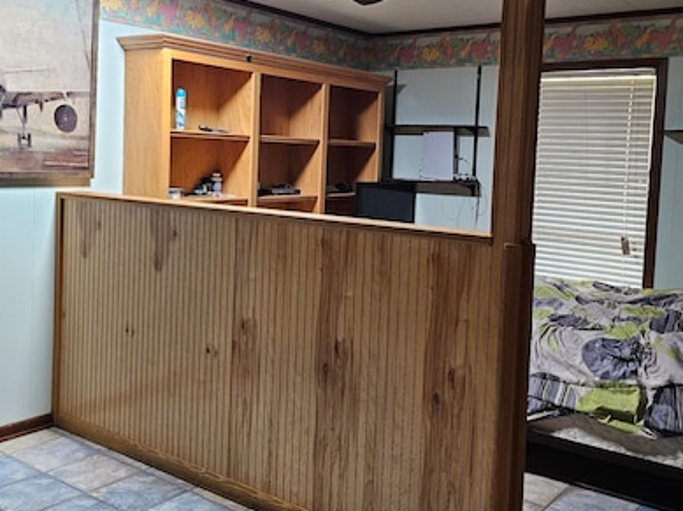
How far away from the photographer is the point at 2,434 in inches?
144

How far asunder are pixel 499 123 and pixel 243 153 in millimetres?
2448

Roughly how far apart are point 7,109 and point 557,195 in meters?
3.42

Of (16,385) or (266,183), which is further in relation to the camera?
(266,183)

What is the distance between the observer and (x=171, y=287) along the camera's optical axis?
129 inches

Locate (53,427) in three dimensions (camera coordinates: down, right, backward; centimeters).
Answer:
(85, -143, -387)

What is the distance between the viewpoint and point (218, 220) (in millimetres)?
3072

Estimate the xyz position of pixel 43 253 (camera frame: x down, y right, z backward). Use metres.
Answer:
(-0.01, -1.45, -3.74)

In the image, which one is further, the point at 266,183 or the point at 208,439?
the point at 266,183

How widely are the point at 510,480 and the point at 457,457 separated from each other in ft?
0.59

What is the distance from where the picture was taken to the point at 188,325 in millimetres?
3228

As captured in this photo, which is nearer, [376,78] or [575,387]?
[575,387]

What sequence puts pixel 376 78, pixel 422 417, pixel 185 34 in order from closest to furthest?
pixel 422 417
pixel 185 34
pixel 376 78

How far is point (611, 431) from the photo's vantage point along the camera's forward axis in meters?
3.16

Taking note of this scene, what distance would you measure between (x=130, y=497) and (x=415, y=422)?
4.20 feet

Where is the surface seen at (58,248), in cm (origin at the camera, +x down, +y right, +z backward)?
(-4, -139, -378)

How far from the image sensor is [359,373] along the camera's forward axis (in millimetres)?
2712

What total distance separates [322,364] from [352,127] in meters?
3.13

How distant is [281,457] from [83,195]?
1597 millimetres

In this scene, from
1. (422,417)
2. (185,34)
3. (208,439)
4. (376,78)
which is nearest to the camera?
(422,417)

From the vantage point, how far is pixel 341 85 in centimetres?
504

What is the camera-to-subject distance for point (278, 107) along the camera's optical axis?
513cm

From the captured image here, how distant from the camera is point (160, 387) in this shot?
11.1 ft
